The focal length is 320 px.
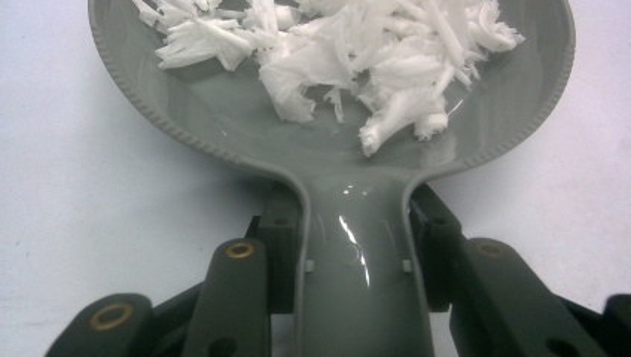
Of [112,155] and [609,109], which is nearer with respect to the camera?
[112,155]

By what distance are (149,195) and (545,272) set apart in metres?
0.16

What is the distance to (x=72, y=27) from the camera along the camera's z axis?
0.15 m

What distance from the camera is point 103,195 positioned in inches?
4.63

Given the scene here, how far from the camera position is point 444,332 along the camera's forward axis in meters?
0.09

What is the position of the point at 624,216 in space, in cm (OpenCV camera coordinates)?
(13.7, 1.7, 14.2)

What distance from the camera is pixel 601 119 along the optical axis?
0.17m

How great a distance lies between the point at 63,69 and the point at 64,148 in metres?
0.04

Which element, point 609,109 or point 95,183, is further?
point 609,109

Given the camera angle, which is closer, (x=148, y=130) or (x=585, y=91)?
(x=148, y=130)

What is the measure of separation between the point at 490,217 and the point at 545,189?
1.32 inches

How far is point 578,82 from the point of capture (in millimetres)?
175

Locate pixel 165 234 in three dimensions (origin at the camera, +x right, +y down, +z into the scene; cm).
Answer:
(-5.3, 2.0, 11.5)

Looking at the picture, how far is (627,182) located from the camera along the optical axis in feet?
0.49

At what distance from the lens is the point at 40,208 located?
0.11 m

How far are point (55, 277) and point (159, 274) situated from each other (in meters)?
0.03

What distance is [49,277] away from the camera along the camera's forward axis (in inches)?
4.15
